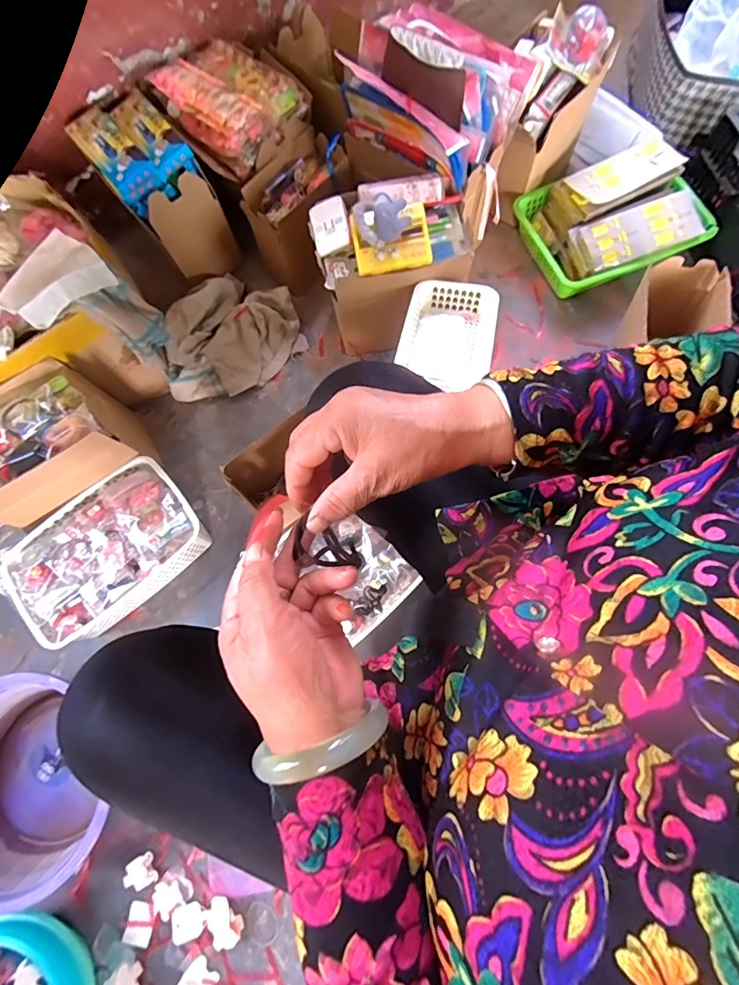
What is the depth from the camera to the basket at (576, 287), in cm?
90.9
